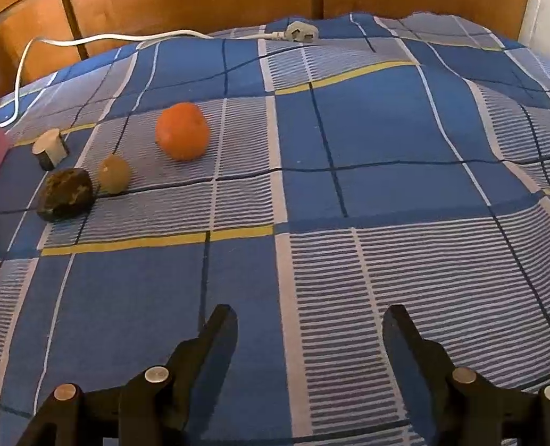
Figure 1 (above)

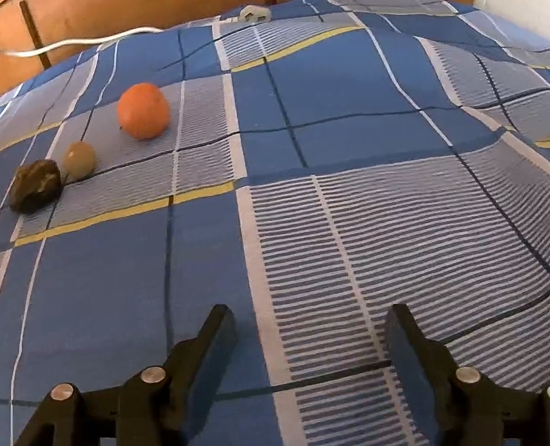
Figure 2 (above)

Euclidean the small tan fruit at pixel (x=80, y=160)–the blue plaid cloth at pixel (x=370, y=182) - 0.188 m.
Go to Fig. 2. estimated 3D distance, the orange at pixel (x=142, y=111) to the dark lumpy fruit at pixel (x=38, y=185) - 0.090 m.
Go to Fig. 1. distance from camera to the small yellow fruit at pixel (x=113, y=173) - 0.201 m.
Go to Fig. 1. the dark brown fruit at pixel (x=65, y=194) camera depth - 0.189 m.
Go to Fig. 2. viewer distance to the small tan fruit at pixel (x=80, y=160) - 0.194 m.
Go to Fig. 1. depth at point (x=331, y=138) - 0.225 m.
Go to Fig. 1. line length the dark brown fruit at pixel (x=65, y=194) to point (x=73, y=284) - 0.064 m.
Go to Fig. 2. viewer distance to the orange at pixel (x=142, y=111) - 0.199 m.
